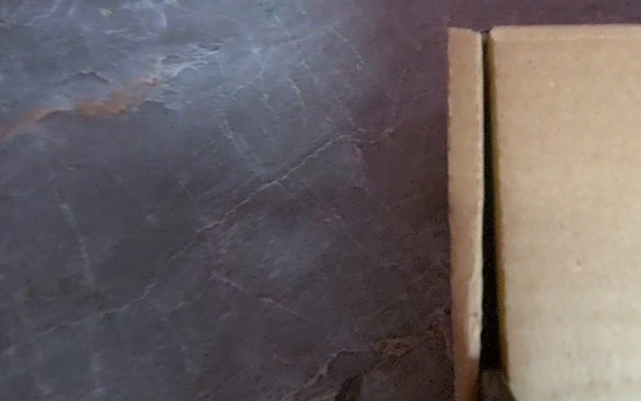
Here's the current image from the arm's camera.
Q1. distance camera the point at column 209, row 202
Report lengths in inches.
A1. 6 in

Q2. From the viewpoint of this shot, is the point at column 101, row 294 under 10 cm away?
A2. No

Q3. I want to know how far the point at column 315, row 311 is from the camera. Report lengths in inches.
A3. 6 in

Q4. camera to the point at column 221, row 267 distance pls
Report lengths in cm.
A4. 14 cm

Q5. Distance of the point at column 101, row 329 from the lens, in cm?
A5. 14 cm

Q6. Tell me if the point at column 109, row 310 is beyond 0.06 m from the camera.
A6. Yes

